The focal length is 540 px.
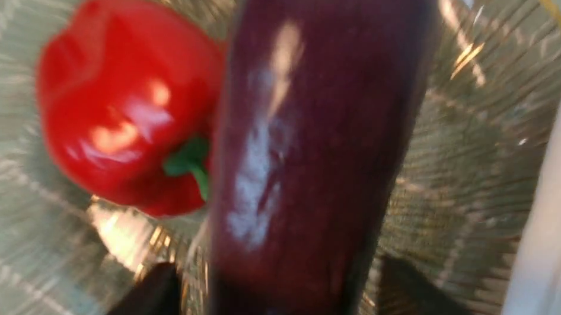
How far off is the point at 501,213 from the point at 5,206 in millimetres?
200

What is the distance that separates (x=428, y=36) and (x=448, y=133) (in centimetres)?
13.5

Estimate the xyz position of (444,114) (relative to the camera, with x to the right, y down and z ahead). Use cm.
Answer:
(6.6, -1.7, 22.3)

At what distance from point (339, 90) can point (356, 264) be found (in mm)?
34

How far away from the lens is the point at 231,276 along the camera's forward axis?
99 millimetres

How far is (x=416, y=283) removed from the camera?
9.6 cm

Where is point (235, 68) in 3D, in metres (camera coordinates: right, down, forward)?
(-0.008, -0.015, 0.093)

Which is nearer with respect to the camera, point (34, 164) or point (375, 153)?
point (375, 153)

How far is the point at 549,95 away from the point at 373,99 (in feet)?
0.526

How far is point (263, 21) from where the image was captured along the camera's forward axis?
3.53 inches

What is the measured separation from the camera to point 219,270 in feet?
0.333

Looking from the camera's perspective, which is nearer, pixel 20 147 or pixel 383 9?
pixel 383 9

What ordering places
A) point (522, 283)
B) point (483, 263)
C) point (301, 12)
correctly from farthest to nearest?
point (483, 263)
point (522, 283)
point (301, 12)

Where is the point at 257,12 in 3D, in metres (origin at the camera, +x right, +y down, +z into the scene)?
(-0.004, -0.025, 0.091)

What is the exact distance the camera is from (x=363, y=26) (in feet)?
0.283

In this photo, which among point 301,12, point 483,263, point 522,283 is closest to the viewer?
point 301,12

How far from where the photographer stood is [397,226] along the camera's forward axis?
8.53 inches

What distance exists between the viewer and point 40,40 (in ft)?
0.778

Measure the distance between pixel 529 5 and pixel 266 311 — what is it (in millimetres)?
184

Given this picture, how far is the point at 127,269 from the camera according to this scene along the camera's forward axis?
21.0cm

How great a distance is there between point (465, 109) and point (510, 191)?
0.036m

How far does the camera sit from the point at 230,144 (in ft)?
0.307
